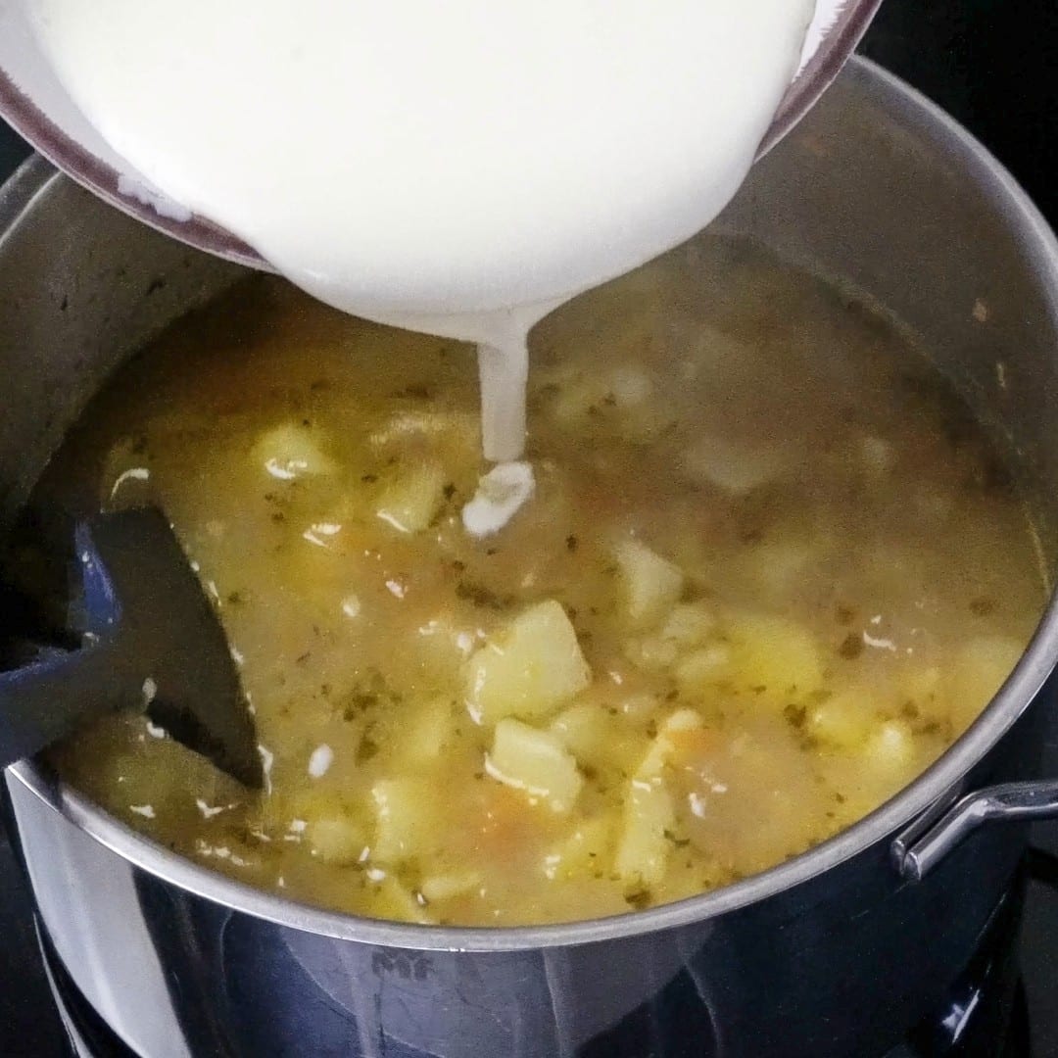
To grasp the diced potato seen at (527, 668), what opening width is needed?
1.9 cm
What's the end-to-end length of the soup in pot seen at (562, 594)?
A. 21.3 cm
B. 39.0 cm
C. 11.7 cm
A
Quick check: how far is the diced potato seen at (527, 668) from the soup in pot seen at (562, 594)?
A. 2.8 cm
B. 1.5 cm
A
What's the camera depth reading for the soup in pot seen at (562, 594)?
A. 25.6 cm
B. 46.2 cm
B
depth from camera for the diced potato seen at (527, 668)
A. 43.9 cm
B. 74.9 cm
A
